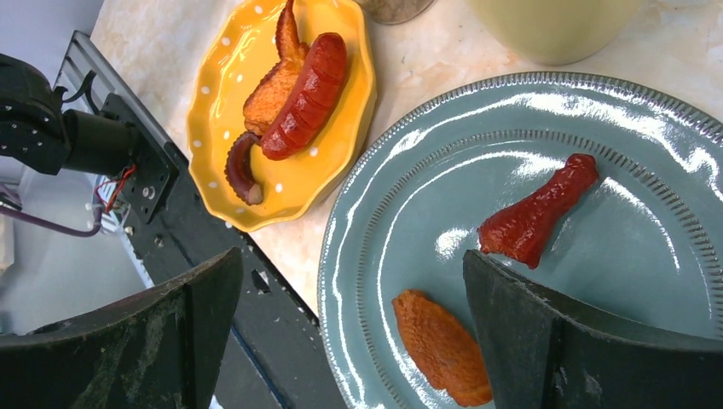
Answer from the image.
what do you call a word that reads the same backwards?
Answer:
a palindrome
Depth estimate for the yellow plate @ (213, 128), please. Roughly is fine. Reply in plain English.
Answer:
33 cm.
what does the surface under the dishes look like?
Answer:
pale, marble-look tabletop
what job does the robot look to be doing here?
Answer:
moving food items between dishes
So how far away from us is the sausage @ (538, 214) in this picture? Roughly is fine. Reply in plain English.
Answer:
That's 17 cm.
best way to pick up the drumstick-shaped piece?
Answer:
grip gently across its narrow end
